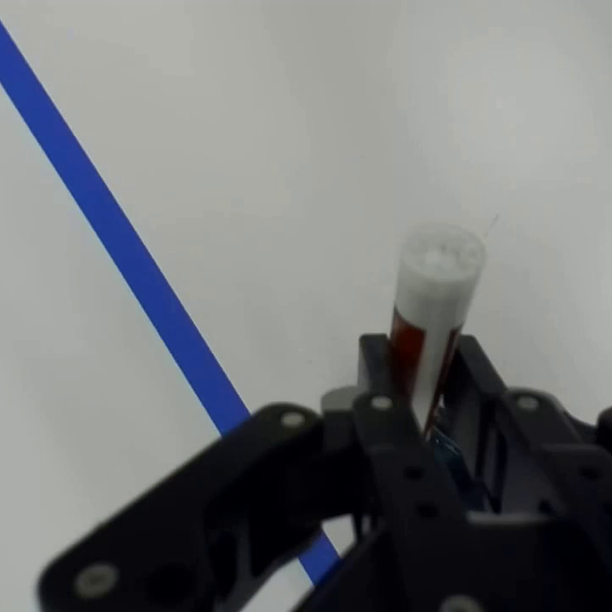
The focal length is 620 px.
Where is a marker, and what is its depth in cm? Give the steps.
Location: (441, 280)
Edges: (392, 311), (459, 333)
Size in pixels = √((459 − 392)² + (333 − 311)²) = 71 px
True size ≈ 1.6 cm
Depth = focal length × true size / size in pixels = 620 × 1.6 / 71 = 14.0 cm
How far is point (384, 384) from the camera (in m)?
0.138
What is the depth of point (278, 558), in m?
0.117
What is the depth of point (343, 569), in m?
0.087
